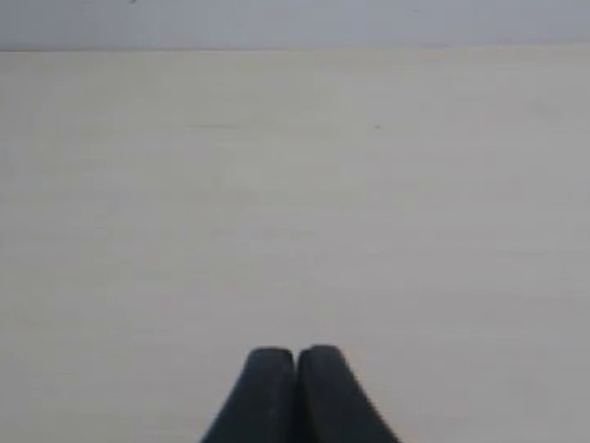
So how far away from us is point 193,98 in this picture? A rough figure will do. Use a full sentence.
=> Point 193,98 sits 0.58 metres from the camera.
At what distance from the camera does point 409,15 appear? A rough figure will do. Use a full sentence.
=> The camera sees point 409,15 at a depth of 0.64 metres.
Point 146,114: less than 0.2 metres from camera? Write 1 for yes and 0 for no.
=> 0
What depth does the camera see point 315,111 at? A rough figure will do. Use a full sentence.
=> Along the camera's viewing axis, point 315,111 is 0.57 metres out.
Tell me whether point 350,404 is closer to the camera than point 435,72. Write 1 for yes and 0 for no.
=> 1
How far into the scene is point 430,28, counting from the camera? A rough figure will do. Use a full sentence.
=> The depth of point 430,28 is 0.65 metres.
